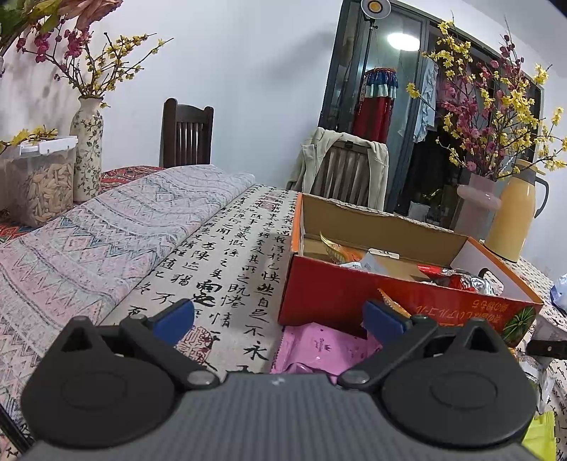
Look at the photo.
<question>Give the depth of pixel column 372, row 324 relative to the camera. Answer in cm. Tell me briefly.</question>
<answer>Pixel column 372, row 324 sits 12.3 cm from the camera.</answer>
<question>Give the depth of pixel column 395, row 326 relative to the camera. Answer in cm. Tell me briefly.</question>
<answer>Pixel column 395, row 326 sits 9.9 cm from the camera.</answer>
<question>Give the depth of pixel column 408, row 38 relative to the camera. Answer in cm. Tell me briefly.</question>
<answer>Pixel column 408, row 38 sits 166.9 cm from the camera.</answer>
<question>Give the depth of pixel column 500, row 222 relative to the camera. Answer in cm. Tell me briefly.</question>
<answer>Pixel column 500, row 222 sits 60.3 cm from the camera.</answer>
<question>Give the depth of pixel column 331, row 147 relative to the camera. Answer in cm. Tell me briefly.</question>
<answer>Pixel column 331, row 147 sits 141.8 cm from the camera.</answer>
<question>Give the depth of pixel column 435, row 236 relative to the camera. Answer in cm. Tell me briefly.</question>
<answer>Pixel column 435, row 236 sits 40.2 cm from the camera.</answer>
